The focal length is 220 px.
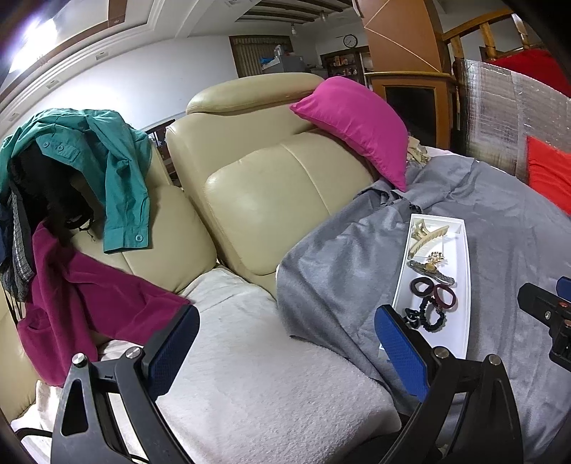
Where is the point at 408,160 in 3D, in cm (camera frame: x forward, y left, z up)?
(65.0, -43.5, 30.1)

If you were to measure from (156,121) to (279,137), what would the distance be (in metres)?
3.507

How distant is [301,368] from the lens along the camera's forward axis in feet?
0.989

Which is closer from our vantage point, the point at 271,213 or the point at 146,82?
the point at 271,213

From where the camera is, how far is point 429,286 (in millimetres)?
332

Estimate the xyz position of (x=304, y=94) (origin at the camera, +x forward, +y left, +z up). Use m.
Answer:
(0.613, -0.066, 0.510)

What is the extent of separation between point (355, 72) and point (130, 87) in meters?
4.484

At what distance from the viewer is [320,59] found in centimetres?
393.8

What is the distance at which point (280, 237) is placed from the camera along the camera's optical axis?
50.8 cm

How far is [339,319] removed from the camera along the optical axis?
372 millimetres

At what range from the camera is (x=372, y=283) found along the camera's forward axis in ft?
1.265

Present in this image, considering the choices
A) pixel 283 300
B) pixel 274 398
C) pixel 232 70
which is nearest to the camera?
pixel 274 398

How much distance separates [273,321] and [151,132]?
7.078 feet

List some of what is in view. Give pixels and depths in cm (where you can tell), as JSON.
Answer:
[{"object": "white towel", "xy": [249, 356], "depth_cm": 32.0}, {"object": "tray", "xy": [459, 250], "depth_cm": 37.0}, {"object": "pink cushion", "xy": [357, 125], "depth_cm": 50.2}, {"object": "beige leather sofa", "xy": [263, 200], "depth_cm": 49.9}, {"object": "teal shirt", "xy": [107, 153], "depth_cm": 40.9}, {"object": "magenta cloth", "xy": [81, 296]}]

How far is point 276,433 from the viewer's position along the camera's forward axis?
0.215m

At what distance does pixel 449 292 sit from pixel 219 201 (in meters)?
0.524

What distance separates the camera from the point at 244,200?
19.43 inches

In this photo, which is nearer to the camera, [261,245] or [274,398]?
[274,398]
